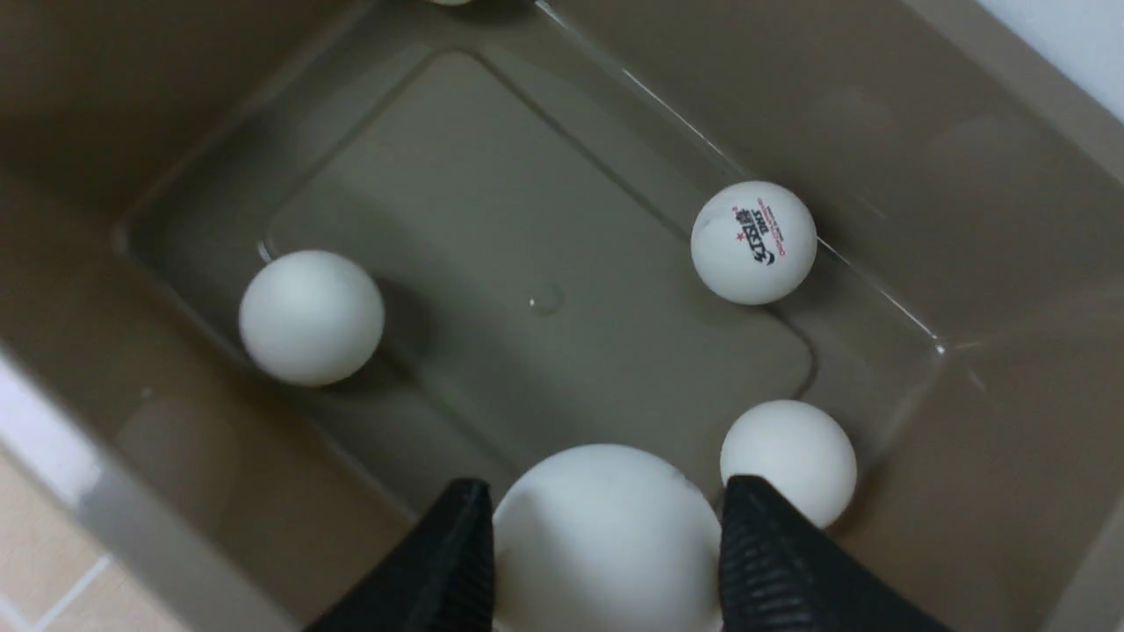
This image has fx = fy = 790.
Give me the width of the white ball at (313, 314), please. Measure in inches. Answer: 1.6
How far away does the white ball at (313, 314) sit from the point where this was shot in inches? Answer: 8.9
